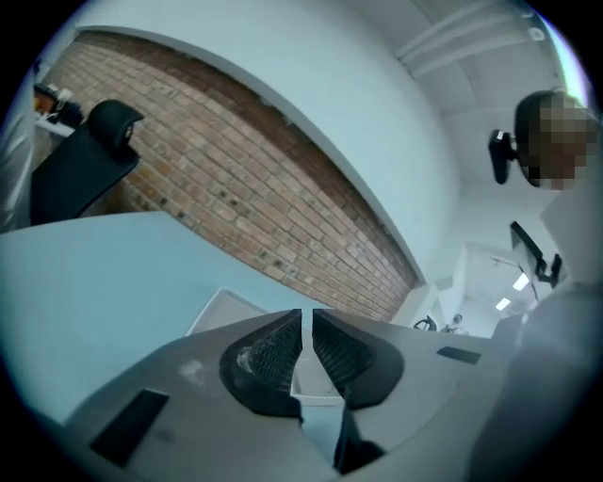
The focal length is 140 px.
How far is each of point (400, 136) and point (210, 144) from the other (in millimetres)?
1084

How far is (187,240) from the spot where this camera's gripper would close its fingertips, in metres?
0.551

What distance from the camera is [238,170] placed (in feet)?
1.864

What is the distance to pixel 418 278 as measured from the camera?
1.297 m

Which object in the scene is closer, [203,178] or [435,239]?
[203,178]

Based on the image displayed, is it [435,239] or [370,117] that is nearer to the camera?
[370,117]

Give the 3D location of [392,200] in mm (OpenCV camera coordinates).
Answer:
(535, -240, 765)

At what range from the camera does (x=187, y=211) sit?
517 millimetres

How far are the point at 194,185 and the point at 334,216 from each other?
72.2cm

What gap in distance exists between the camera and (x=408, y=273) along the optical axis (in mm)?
1288

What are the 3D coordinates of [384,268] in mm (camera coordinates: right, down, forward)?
(675, 236, 1085)

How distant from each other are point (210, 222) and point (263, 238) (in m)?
0.253

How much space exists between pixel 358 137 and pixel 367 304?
1201 millimetres

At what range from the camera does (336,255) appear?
2.816 ft

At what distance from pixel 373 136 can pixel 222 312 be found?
3.174ft

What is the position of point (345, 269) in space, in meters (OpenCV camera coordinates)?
(0.273, 0.193, 0.907)

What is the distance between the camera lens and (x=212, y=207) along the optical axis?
557 millimetres

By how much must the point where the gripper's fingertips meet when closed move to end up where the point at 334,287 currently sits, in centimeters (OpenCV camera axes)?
(19.0, 25.7, 79.0)

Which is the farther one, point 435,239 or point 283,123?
point 435,239

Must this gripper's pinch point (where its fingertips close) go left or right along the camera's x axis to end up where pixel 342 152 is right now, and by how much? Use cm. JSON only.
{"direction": "right", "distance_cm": 17.0}

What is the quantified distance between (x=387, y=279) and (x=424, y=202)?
28.05 inches

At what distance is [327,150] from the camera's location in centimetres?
62.3

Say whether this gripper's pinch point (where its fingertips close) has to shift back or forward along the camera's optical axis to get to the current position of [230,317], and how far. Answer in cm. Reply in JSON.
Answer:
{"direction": "forward", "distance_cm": 15.1}

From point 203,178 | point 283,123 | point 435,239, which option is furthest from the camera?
point 435,239

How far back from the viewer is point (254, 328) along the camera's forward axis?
0.074 m

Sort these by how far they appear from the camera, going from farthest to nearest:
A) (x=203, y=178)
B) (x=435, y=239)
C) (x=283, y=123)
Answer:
(x=435, y=239) → (x=283, y=123) → (x=203, y=178)

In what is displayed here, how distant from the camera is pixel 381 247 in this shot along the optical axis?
101.0cm
